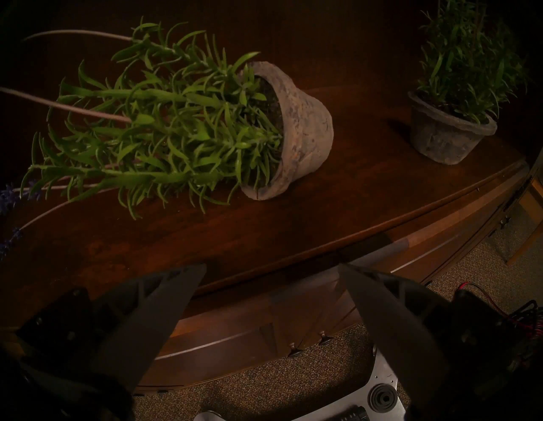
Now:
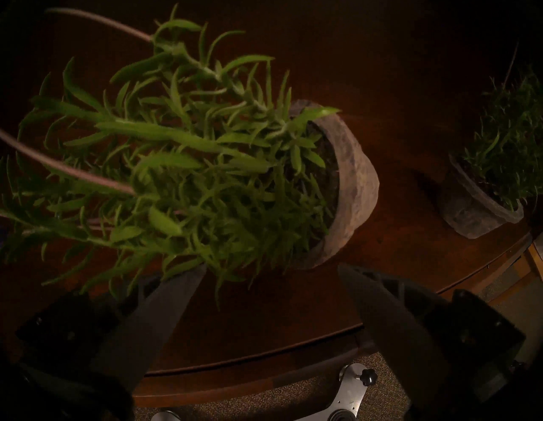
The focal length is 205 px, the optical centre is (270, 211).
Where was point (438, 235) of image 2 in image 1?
[415, 165]
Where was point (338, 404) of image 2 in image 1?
[376, 379]
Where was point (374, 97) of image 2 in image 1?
[341, 66]
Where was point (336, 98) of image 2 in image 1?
[306, 74]
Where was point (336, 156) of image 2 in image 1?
[275, 90]
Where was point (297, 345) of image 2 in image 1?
[283, 261]
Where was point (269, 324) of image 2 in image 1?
[258, 247]
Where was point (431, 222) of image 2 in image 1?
[407, 156]
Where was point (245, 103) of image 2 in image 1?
[195, 63]
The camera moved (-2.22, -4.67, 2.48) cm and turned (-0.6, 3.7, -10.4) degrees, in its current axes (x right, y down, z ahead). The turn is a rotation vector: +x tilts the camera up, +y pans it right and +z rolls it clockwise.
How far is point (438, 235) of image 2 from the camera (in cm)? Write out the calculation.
In image 1: (415, 165)
Lens distortion: too large to triangulate
Depth by eye ≈ 18.4 cm
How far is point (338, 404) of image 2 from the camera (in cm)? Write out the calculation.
In image 1: (376, 379)
Lens distortion: too large to triangulate
Depth by eye ≈ 56.7 cm
